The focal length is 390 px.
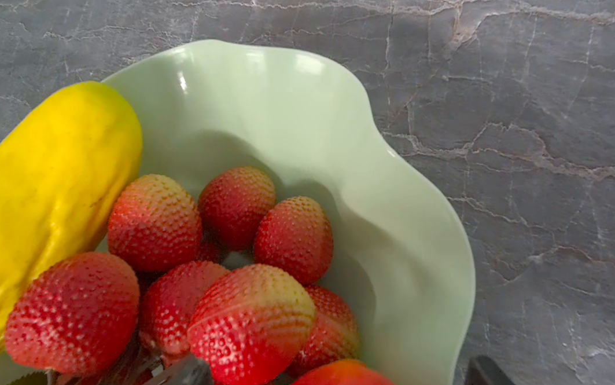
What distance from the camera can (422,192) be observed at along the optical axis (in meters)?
0.133

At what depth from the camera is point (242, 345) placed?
0.127m

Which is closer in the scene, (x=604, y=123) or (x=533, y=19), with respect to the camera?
(x=604, y=123)

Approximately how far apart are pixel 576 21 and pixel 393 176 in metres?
0.132

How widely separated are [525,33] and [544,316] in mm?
129

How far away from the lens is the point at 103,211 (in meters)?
0.176

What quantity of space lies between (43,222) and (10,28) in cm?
29.0

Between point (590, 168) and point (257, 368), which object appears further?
point (590, 168)

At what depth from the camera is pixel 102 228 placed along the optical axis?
180 millimetres

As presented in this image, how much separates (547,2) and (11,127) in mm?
387

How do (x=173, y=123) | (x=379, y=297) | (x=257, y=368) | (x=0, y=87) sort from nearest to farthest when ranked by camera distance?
(x=257, y=368) < (x=379, y=297) < (x=173, y=123) < (x=0, y=87)

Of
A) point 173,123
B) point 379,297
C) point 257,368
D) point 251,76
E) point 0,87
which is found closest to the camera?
point 257,368

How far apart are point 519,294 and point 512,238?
0.077 ft

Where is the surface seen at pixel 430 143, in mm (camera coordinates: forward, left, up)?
(195, -64, 24)

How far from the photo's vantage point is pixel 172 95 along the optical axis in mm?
201

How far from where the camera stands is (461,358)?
0.562 feet

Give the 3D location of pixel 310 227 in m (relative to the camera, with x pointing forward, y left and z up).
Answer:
(0.166, -0.002, -0.013)

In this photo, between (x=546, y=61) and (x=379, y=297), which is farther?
(x=546, y=61)

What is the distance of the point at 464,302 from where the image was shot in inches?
4.72

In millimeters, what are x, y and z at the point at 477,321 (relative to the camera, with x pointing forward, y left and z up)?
(172, -77, -53)

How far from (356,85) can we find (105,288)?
0.368 ft

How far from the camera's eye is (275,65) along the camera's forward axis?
16.8 cm

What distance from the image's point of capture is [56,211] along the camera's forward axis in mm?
167
